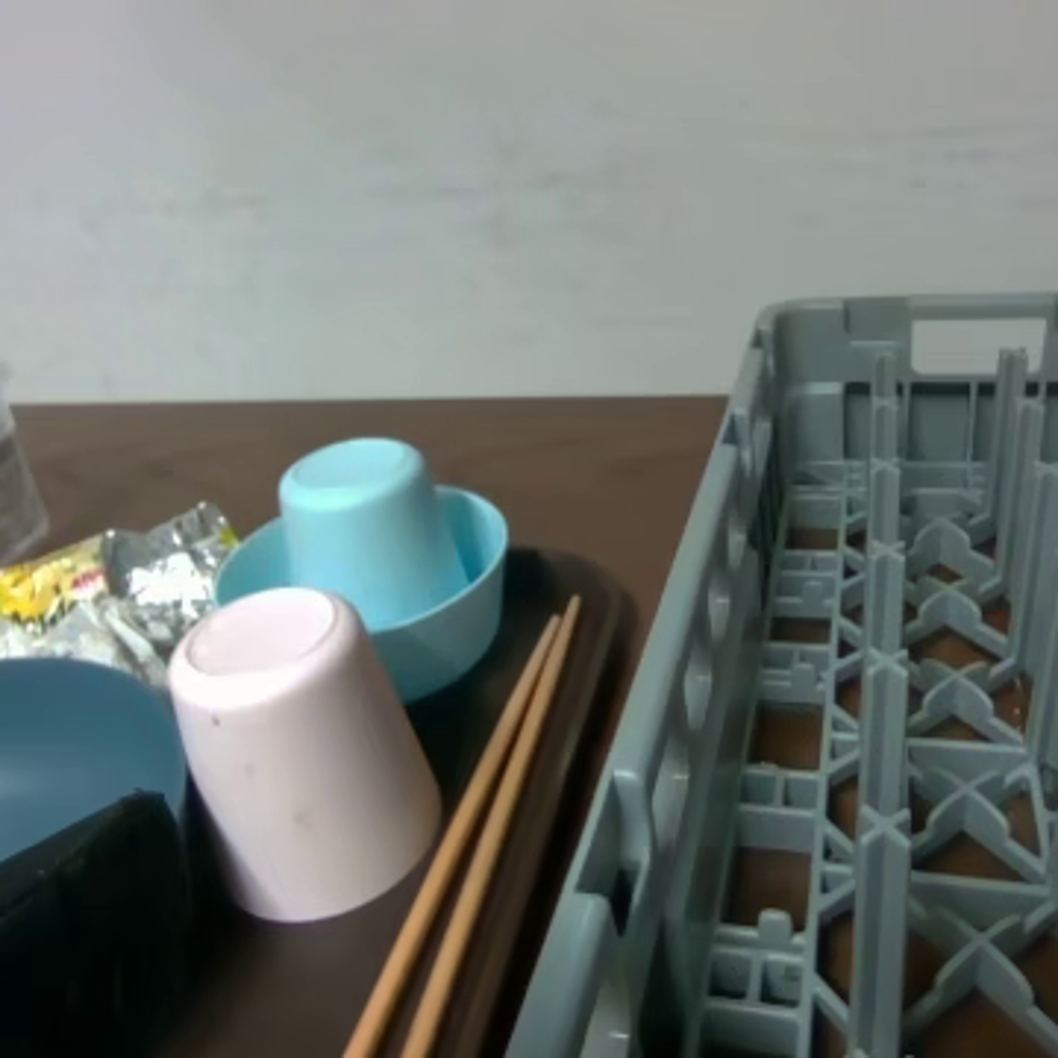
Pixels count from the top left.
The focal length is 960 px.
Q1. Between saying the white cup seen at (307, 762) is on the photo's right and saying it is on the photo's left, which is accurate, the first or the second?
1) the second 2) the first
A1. 1) the second

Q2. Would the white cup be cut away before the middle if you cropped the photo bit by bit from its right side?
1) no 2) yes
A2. 1) no

